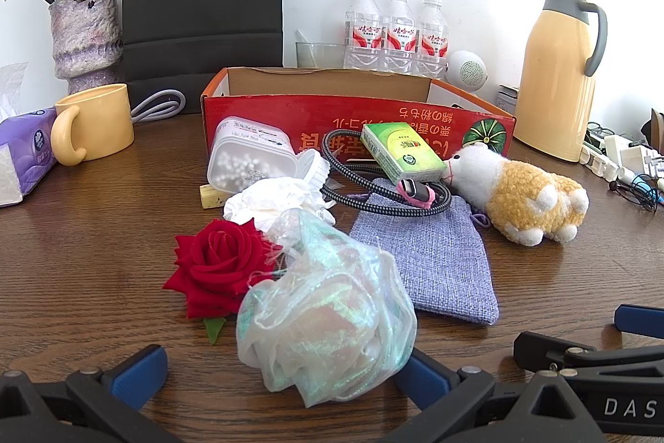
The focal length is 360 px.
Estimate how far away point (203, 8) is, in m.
0.417
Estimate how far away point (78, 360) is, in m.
0.152
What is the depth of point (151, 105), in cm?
46.5
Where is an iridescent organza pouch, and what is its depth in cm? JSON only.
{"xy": [327, 316], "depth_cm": 10.3}
